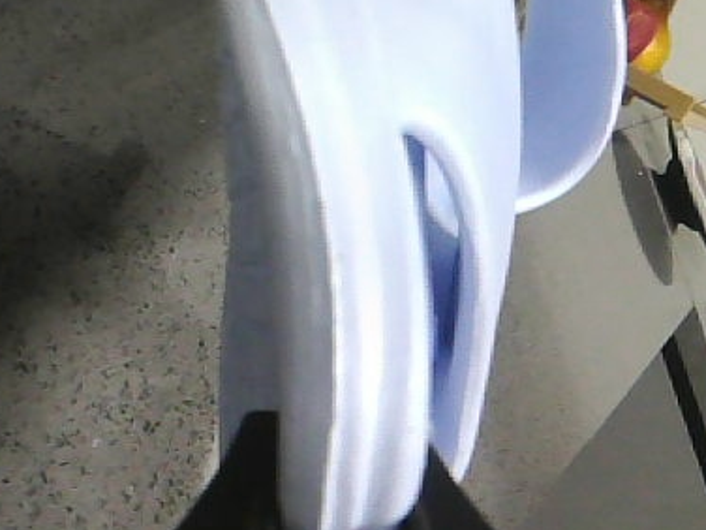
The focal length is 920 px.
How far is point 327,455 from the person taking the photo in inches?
3.41

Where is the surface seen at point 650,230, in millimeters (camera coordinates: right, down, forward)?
(380, -45, 1192)

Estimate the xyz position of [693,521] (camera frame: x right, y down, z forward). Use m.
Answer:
(0.483, 0.362, 1.353)

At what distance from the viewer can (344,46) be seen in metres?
0.096

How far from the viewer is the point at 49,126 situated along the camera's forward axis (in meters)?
0.278

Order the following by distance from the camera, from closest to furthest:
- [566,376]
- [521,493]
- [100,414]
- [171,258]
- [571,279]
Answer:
[100,414], [171,258], [521,493], [566,376], [571,279]

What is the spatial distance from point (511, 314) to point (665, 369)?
2.678ft

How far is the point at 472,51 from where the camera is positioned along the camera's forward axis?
13.3 cm

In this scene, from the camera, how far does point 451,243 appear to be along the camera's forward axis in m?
0.139

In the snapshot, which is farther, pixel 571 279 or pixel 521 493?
pixel 571 279

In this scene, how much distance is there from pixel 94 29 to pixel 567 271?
21.32 inches

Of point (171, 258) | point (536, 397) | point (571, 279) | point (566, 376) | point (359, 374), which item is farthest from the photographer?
point (571, 279)

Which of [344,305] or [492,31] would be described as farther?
[492,31]

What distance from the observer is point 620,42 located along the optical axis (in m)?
0.181

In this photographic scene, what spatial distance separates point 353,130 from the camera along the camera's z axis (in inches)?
3.64

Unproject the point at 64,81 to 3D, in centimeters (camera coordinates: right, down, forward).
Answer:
(-9.1, -5.8, 28.9)

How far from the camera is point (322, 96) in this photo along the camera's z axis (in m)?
0.091

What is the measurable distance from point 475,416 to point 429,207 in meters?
0.040

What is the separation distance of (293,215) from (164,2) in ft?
0.949

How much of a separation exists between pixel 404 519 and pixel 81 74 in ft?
0.799

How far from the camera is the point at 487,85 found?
13.7 centimetres

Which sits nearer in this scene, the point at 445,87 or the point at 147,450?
the point at 445,87

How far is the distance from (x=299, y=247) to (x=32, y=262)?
188 millimetres
